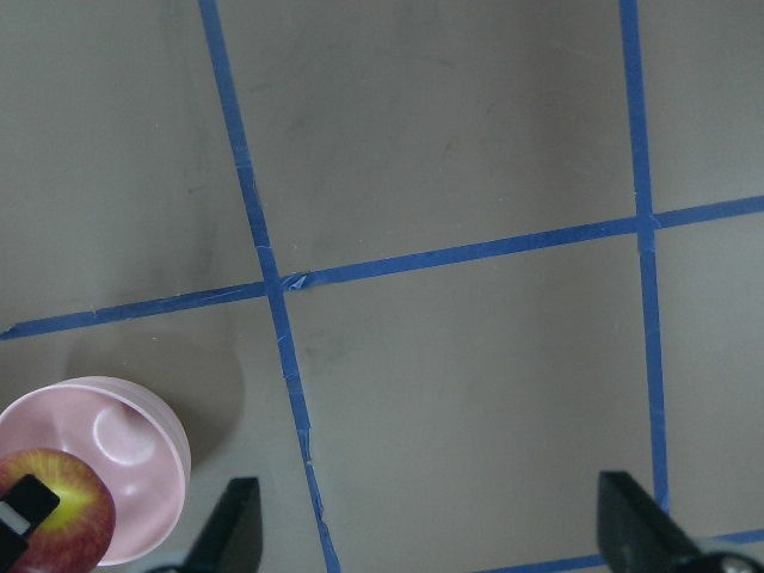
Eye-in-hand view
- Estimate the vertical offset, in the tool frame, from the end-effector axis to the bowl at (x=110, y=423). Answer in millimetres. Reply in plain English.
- Go 56mm down.
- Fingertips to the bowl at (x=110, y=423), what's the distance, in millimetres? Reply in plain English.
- Distance is 294mm.
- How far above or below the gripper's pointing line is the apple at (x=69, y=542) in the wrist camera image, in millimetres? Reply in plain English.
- That's 85mm down, gripper frame.
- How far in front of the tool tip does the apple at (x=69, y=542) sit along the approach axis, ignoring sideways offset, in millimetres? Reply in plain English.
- Around 112mm forward.
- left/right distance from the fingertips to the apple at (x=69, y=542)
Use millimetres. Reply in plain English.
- Estimate: 174mm left.
